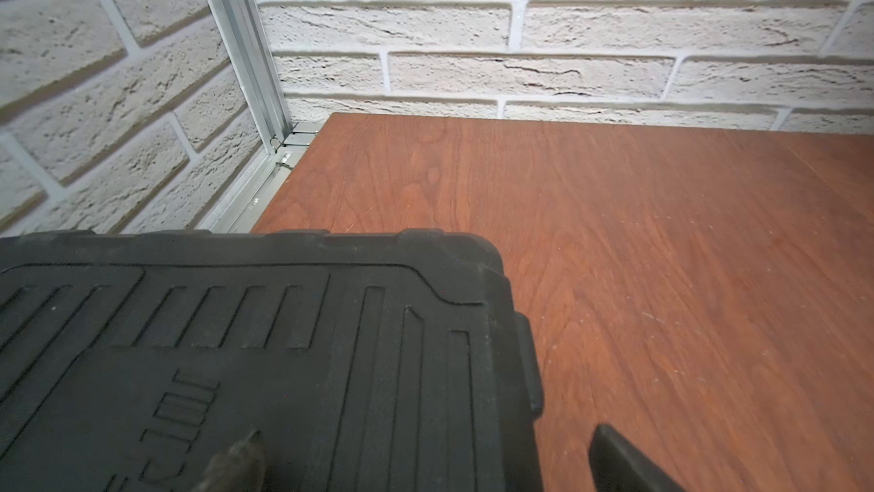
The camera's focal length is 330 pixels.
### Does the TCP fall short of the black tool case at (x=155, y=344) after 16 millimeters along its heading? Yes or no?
yes

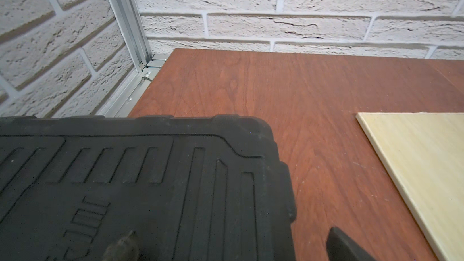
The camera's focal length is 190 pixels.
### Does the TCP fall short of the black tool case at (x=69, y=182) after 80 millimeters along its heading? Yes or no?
no

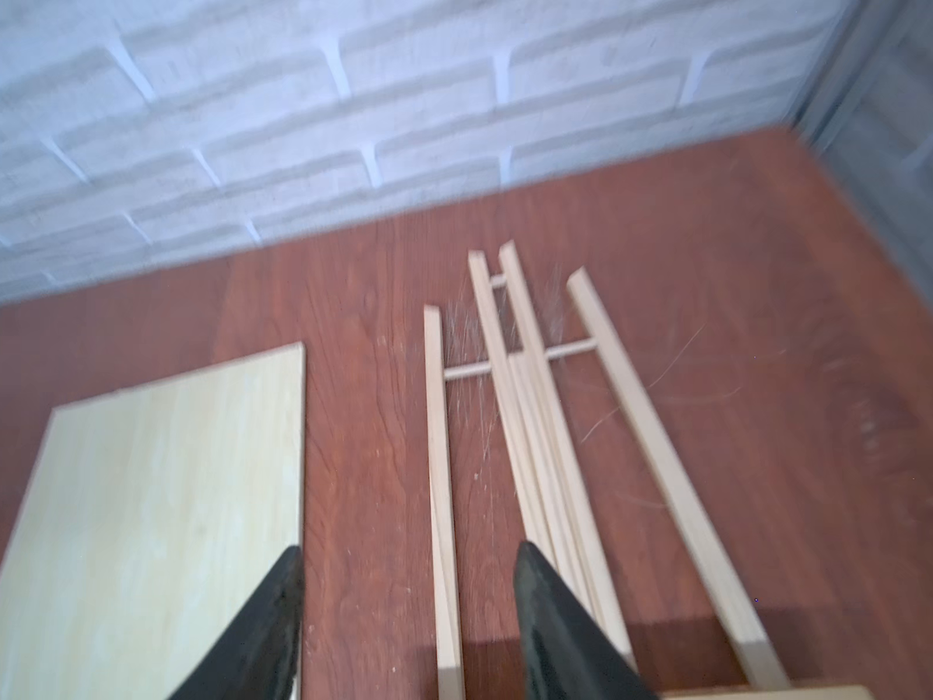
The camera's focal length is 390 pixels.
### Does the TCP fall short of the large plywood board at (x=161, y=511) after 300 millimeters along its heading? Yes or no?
no

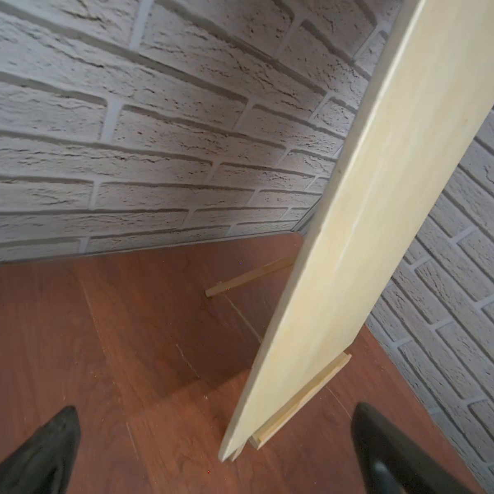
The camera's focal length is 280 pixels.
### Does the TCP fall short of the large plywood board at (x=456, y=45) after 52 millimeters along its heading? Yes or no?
yes

